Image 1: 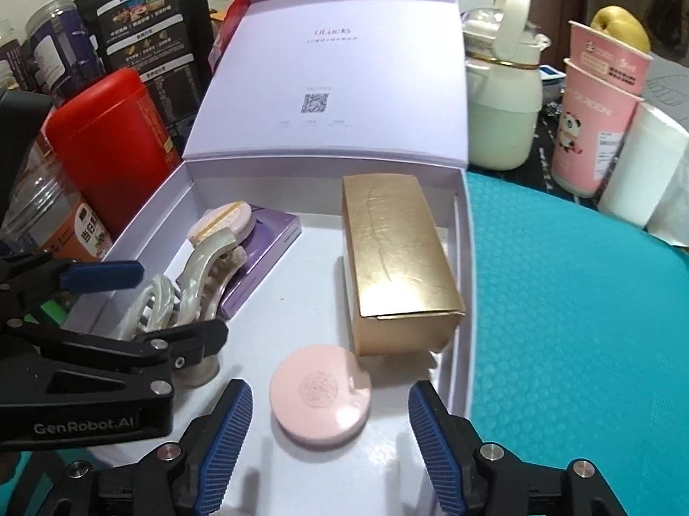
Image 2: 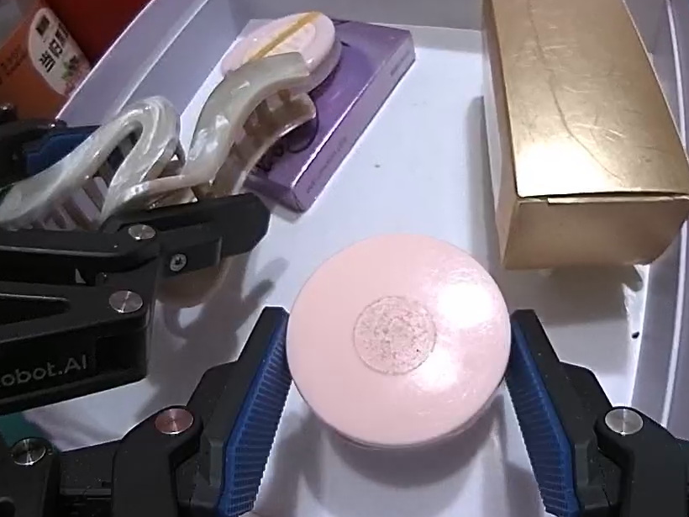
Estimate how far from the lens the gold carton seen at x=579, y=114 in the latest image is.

Roughly 12.0 cm from the viewpoint.

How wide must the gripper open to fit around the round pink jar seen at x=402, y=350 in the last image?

I'd say 4.8 cm.

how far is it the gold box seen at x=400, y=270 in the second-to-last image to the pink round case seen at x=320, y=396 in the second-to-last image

My estimate is 6.9 cm.

